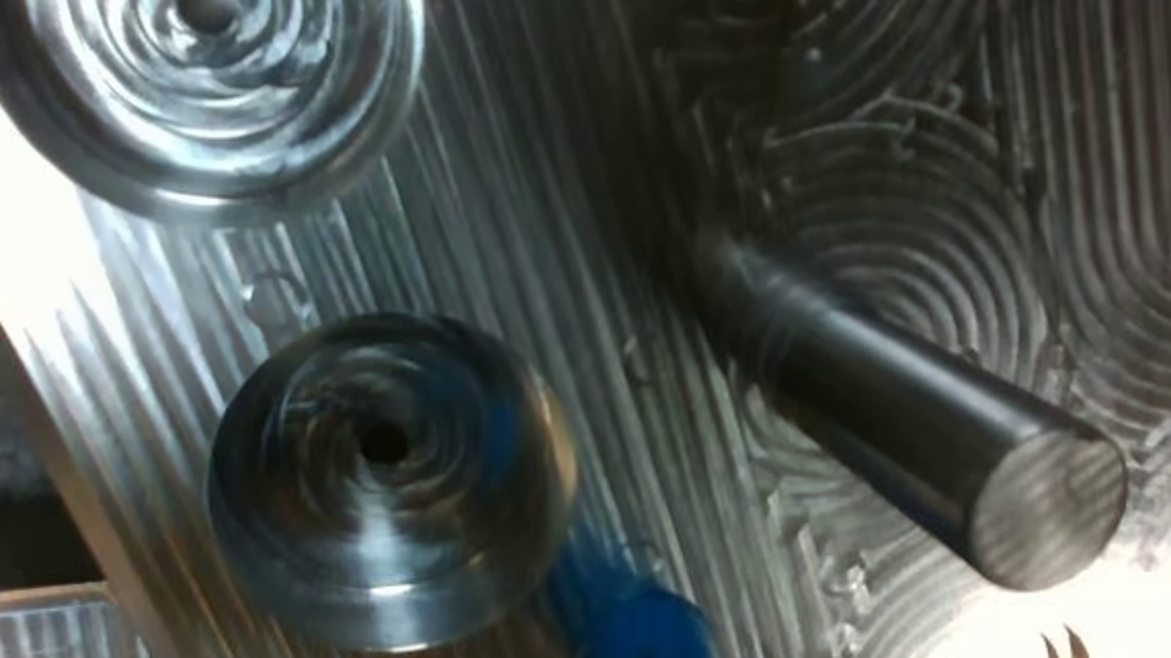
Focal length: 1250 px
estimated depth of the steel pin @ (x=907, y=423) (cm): 12.4
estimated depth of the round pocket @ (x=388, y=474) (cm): 14.6
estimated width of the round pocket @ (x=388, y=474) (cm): 4.1
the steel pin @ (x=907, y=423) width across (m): 0.016
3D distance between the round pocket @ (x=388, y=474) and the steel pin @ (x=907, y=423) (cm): 6.0
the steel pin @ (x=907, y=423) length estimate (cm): 5.1
